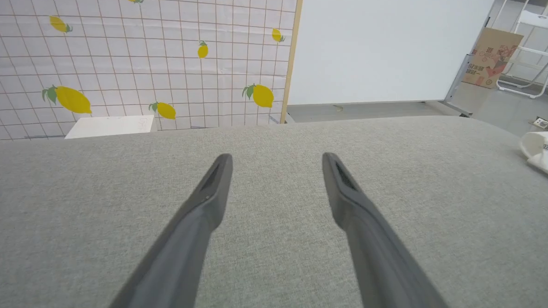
Query: How much farther into the scene does the cardboard box at pixel <491, 56> lie than the white box at pixel <111, 125>?
Result: 131.4 cm.
Query: What's the depth of the lemon-print tiled wall at pixel <134, 56> in this frame?
Result: 63.6 cm.
Query: Let me check the distance from the white panel at pixel <389, 42> to the spot at pixel <260, 293>.
Result: 124.1 cm.
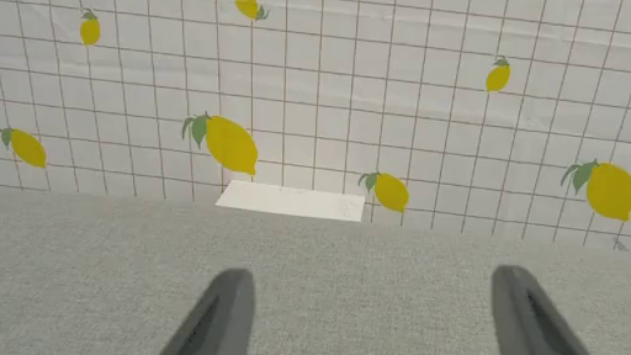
Query: What's the depth of the spot at pixel <187, 30> in this frame?
Result: 91.9 cm.
Query: Let me check the distance from the spot at pixel <625, 5> to the spot at pixel <127, 254>.
Result: 73.7 cm.
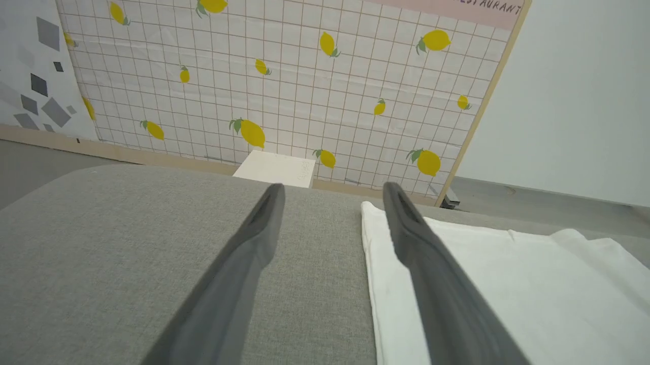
Query: What's the depth of the wall panel at pixel <305, 75> in this frame?
Result: 72.8 cm.
Query: Let me check the distance from the wall panel at pixel <305, 75> to the spot at pixel <270, 64>.
Result: 10.4 cm.
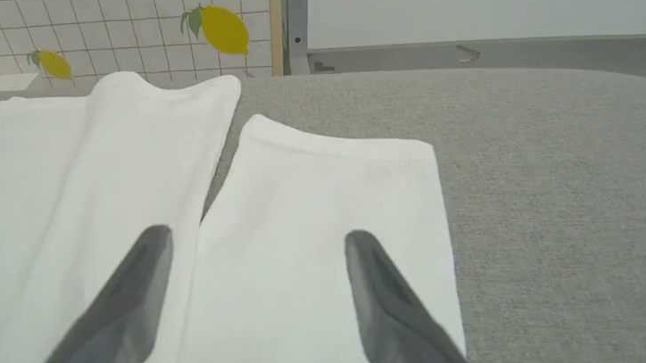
Query: What's the depth of the spot at pixel <289, 284> in this frame?
Result: 17.6 cm.
Query: Let me check the distance from the spot at pixel <346, 339> to the spot at pixel <501, 70>.
Result: 26.3 cm.
